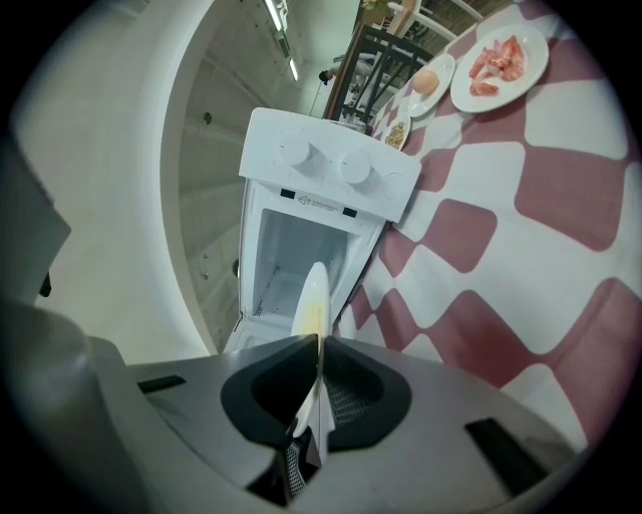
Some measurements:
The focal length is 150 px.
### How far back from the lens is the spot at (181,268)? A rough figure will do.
Around 139 cm.

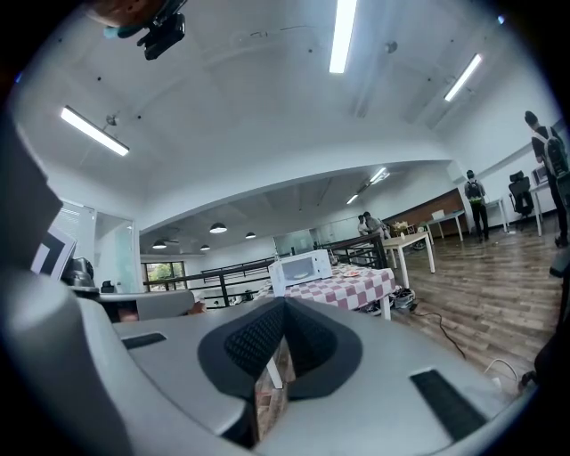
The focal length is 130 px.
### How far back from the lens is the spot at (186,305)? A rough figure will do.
Around 13 cm.

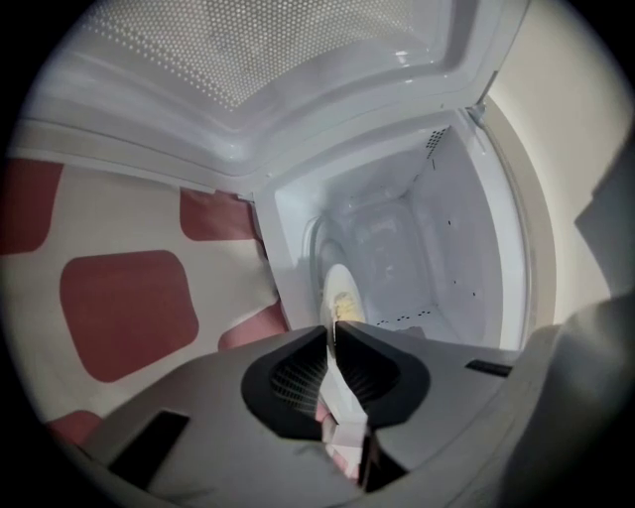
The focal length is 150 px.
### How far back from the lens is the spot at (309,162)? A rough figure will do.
Around 12 cm.

